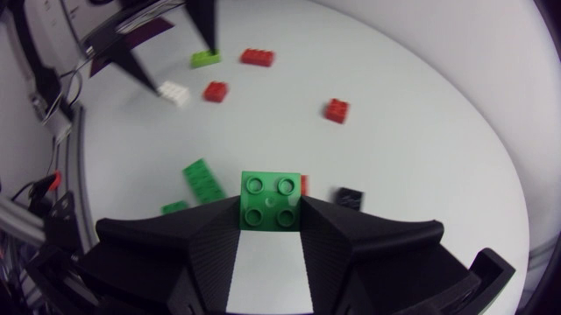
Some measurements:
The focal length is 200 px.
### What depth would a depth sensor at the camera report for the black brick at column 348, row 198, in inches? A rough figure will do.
Depth: 8 inches.

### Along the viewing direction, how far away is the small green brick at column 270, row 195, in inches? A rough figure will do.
Roughly 4 inches.

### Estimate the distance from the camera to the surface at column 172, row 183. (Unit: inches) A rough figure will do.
Somewhere near 10 inches.

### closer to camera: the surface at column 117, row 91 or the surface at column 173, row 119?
Going with the surface at column 173, row 119.

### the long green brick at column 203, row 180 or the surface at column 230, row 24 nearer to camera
The long green brick at column 203, row 180, by the look of it.

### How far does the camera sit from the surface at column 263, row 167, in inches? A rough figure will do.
I'd estimate 10 inches.

